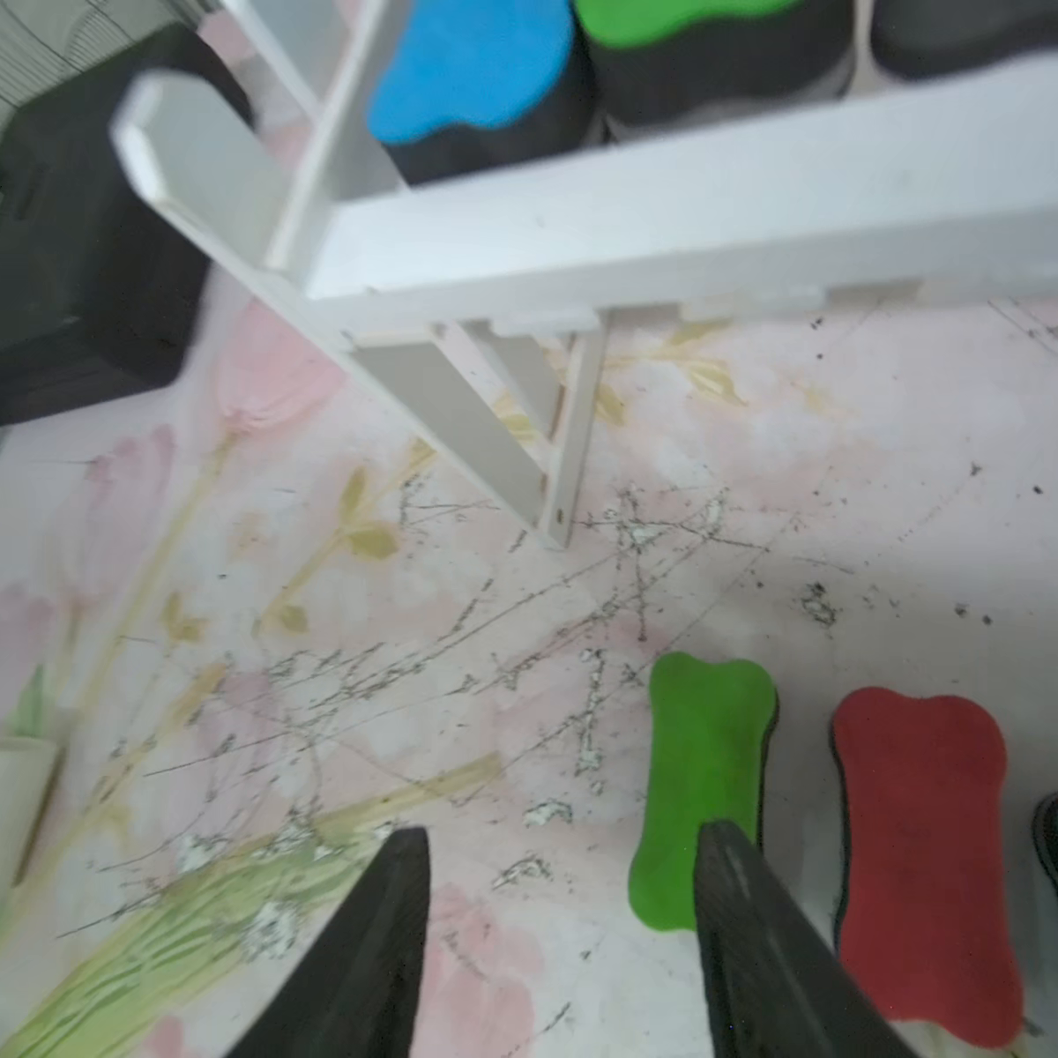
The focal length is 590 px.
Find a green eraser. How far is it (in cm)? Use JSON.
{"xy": [702, 760], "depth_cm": 17.0}
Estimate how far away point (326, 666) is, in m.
0.255
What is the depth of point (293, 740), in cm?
24.8
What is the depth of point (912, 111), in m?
0.072
